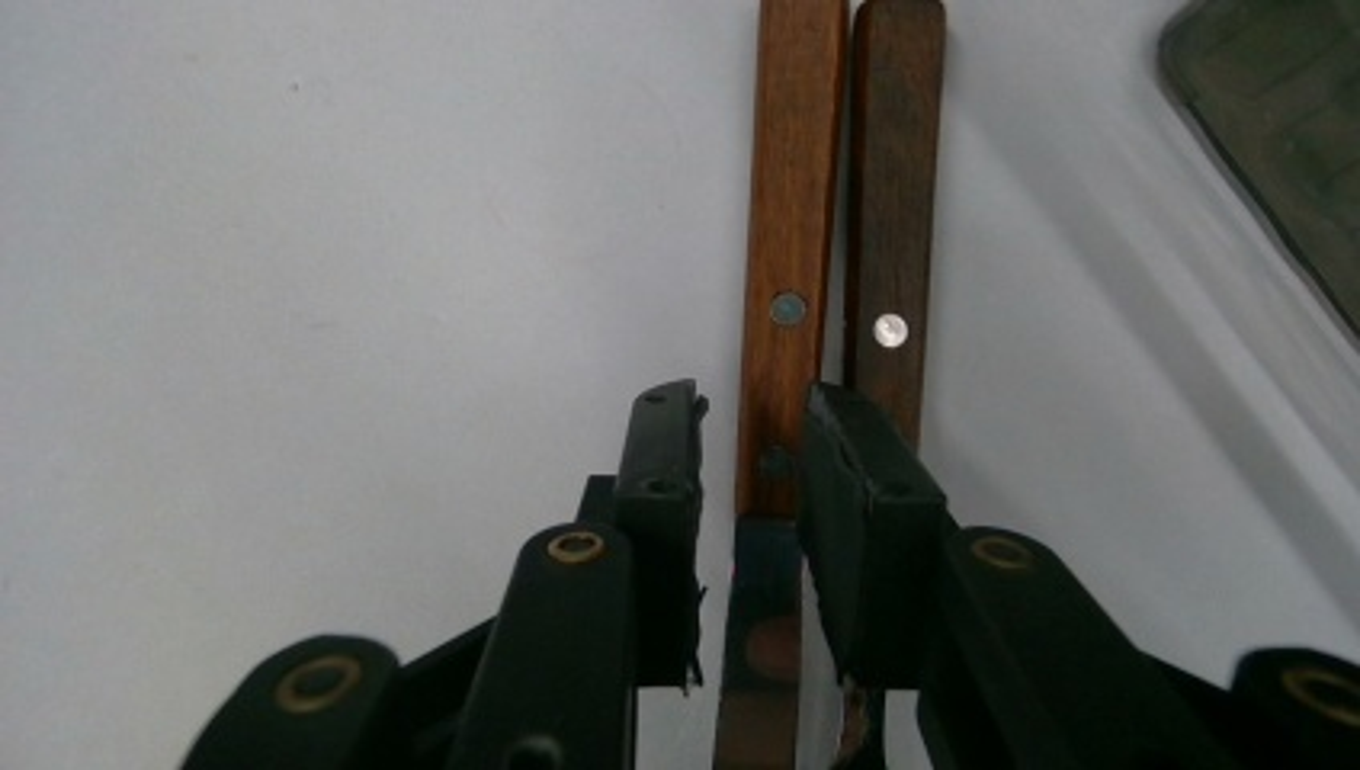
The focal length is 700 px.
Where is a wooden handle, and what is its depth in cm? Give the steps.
Position in the image: (787, 165)
Edge pixels: (750, 255), (827, 260)
Apparent span = √((827 - 750)² + (260 - 255)²) = 77 px
Physical span ≈ 1.0 cm
Depth = focal length · physical span / apparent span = 700 · 1.0 / 77 = 9.1 cm
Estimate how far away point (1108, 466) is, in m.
0.126
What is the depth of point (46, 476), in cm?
13.7
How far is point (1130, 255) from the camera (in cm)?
12.8
